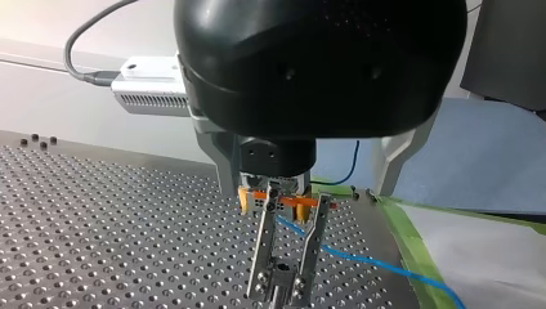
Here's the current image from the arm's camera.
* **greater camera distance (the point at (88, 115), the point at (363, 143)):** point at (88, 115)
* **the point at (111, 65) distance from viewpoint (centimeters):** 113.7
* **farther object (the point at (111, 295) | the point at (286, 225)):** point at (286, 225)
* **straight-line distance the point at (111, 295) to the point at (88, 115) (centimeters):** 88.6
